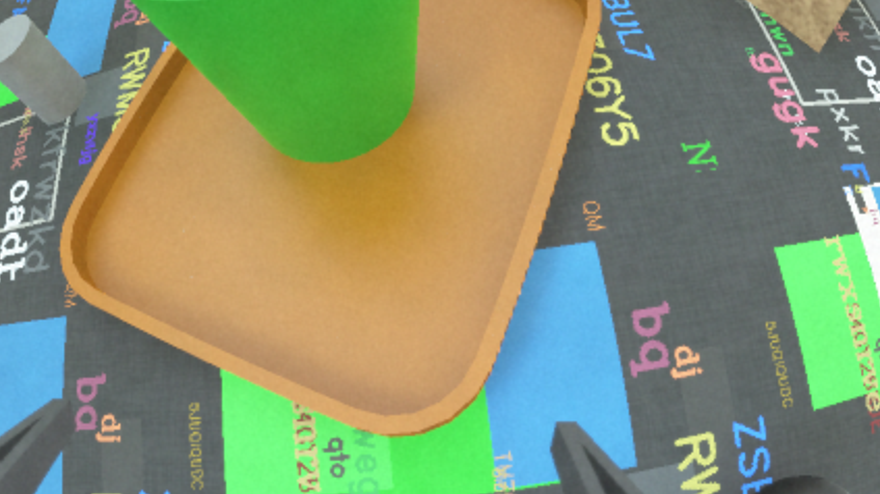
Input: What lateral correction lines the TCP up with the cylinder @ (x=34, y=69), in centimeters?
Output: left by 12.0 centimeters
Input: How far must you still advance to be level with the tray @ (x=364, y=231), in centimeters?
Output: around 10.0 centimeters
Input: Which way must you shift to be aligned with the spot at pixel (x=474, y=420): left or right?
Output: right
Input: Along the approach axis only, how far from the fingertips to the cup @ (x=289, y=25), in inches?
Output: around 2.2 inches
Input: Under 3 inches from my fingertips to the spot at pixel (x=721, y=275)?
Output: no
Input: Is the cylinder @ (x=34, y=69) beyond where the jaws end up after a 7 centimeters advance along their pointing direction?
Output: yes
